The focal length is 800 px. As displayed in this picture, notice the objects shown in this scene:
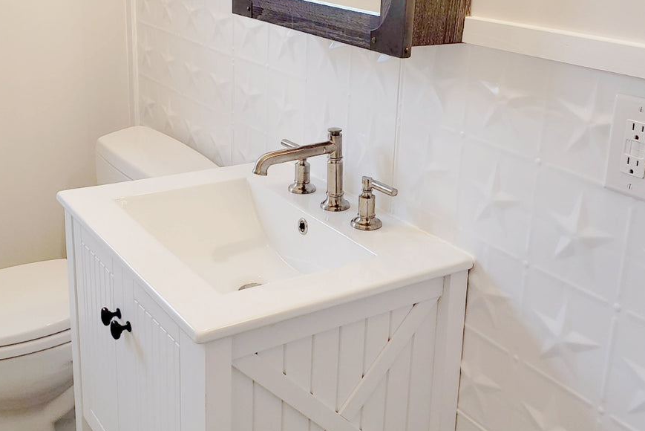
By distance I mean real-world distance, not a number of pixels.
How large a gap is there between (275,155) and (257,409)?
43 cm

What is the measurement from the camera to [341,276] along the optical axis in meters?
1.19

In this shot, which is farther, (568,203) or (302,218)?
(302,218)

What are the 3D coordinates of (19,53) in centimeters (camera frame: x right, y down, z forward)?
(-80, -43, 213)

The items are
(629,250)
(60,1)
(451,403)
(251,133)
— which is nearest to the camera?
(629,250)

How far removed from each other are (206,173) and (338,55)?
1.20 ft

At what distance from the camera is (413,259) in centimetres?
125

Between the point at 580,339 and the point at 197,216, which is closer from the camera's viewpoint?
the point at 580,339

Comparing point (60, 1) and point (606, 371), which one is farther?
point (60, 1)

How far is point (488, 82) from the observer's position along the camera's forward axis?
3.82 feet

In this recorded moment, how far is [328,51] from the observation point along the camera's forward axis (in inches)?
58.9

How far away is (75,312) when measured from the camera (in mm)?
1582

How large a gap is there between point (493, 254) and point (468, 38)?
32cm

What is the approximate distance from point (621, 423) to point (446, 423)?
349mm

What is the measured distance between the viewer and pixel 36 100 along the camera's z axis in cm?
219

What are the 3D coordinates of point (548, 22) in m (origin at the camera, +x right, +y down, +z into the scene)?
(0.30, -0.25, 1.06)

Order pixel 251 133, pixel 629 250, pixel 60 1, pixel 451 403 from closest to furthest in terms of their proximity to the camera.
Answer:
pixel 629 250 → pixel 451 403 → pixel 251 133 → pixel 60 1

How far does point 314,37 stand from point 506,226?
1.88ft

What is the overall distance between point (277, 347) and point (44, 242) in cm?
140

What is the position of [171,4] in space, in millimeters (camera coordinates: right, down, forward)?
(-378, -530, 2021)

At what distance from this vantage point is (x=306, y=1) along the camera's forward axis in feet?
4.29

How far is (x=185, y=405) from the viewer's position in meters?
1.14

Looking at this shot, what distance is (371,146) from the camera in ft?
4.70
